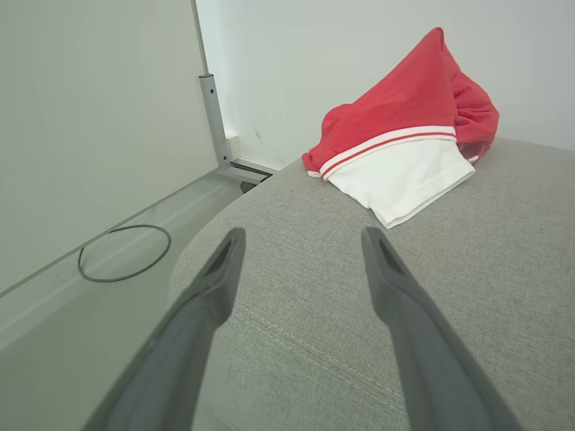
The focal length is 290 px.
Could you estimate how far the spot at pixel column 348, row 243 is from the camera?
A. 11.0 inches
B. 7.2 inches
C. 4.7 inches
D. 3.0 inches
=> A.
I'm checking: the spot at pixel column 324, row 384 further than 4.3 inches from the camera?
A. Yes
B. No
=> A.
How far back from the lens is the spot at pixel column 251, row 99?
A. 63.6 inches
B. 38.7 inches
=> B.
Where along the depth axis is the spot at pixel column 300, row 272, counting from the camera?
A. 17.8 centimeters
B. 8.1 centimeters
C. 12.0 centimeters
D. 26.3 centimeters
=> D.
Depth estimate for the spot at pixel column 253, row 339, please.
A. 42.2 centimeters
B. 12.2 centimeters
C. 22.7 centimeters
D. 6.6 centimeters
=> C.
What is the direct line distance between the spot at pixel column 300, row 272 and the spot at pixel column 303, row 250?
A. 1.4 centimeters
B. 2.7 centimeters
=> B.
